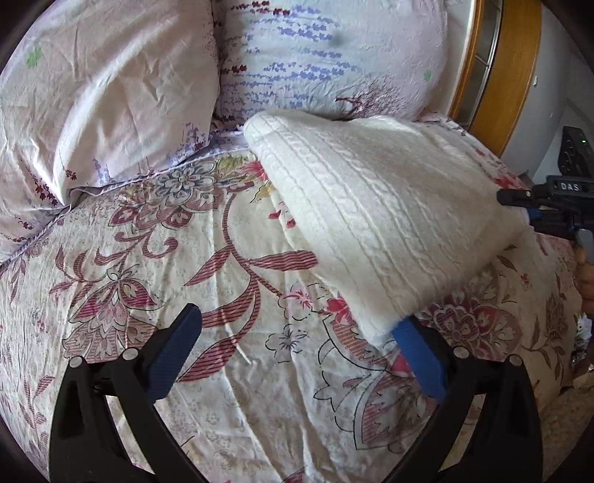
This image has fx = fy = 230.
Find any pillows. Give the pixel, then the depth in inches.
x=326, y=63, 8.2 inches
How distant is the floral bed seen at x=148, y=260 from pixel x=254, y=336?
4.0 inches.
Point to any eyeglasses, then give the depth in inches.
The camera can't see the eyeglasses from here.
